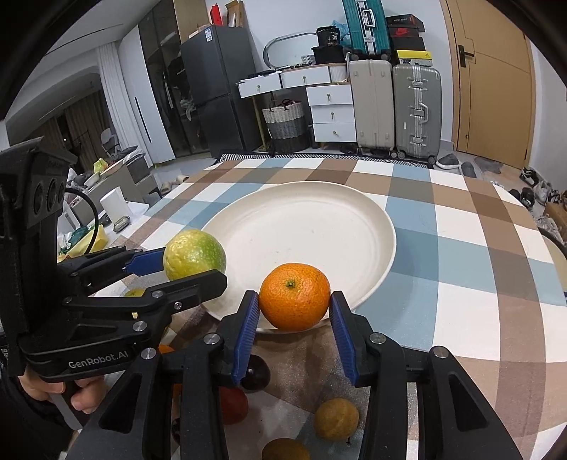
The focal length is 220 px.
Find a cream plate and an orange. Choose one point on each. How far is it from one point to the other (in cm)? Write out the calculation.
Cream plate: at (325, 225), depth ≈ 23.0 cm
Orange: at (294, 297), depth ≈ 10.8 cm
Difference across the image ≈ 5.8 cm
Depth difference = 23.0 − 10.8 = 12.2 cm
Straight-line distance = √(difference across the image² + depth difference²) = √(5.8² + 12.2²) = 13.5 cm
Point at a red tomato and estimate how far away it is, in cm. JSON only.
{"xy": [233, 398], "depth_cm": 10.0}
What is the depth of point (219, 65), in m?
1.37
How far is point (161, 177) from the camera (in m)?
2.36
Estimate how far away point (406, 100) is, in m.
1.08
